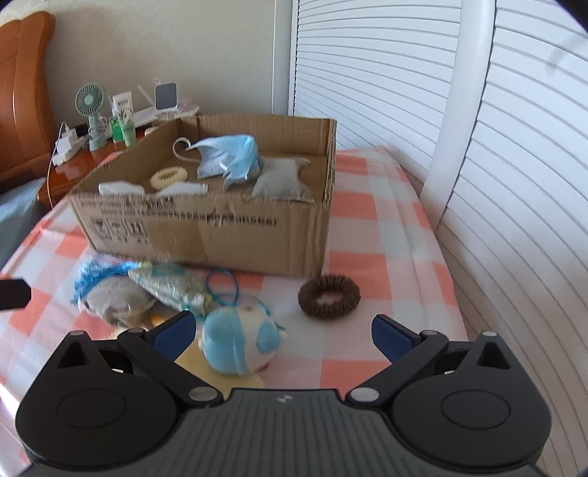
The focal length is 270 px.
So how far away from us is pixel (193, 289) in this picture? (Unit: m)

The depth is 0.202 m.

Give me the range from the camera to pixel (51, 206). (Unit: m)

Depth: 0.511 m.

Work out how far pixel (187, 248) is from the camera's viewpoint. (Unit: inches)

8.9 in from the camera.

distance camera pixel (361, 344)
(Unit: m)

I'd say 0.190 m.

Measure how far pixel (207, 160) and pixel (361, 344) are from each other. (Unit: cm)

It comes to 30.9 cm.

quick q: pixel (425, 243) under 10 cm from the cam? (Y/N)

N

